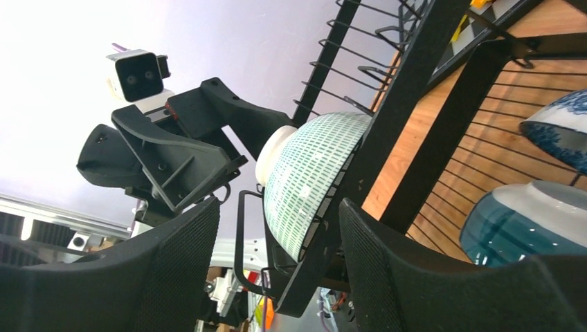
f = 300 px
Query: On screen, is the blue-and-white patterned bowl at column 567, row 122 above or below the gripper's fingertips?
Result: above
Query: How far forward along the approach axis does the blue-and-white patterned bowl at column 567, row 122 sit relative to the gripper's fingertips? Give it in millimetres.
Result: about 60 millimetres
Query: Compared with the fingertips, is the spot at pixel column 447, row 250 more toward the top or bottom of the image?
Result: bottom
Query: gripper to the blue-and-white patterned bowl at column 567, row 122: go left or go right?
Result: right
